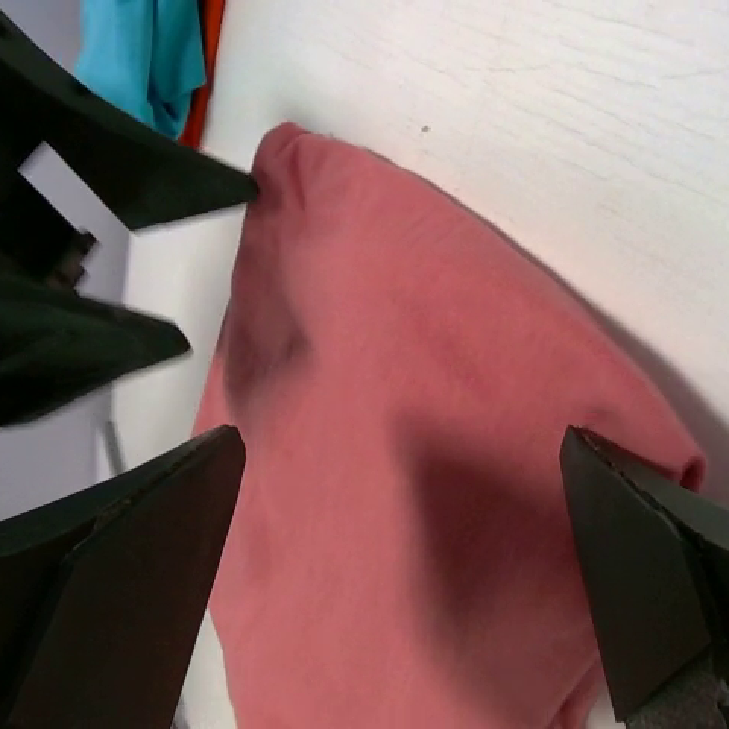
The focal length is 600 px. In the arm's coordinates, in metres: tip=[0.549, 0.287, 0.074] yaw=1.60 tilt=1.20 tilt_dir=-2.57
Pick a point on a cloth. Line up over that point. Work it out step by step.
Cloth: pixel (142, 56)
Where the gripper would land: (508, 434)
Gap right in the image ≈ -0.301 m
Gap up in the image ≈ 0.237 m
Image right, in the arm's axes = (cos(yaw), sin(yaw)) = (cos(1.60), sin(1.60)) = (-0.029, 1.000)
Image up, in the arm's axes = (-sin(yaw), cos(yaw)) = (-1.000, -0.029)
Move = gap right · image right + gap up · image up = -0.301 · (-0.029, 1.000) + 0.237 · (-1.000, -0.029) = (-0.228, -0.308) m
Goal = tip + move = (0.549, 0.287) + (-0.228, -0.308) = (0.321, -0.021) m
Distance to move = √((-0.228)² + (-0.308)²) = 0.383 m
Lined up to begin with (within 0.02 m)? 0.383 ≥ 0.02, so no
